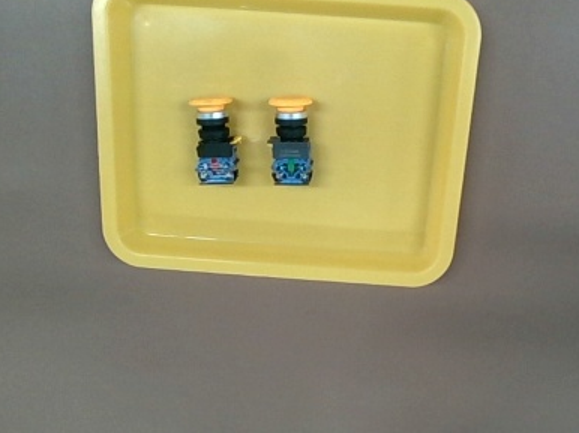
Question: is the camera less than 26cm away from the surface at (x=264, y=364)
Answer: no

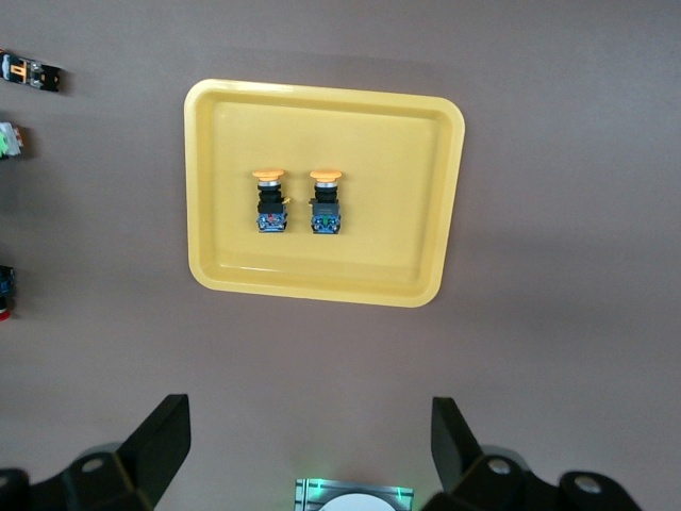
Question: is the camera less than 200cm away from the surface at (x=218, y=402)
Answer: yes

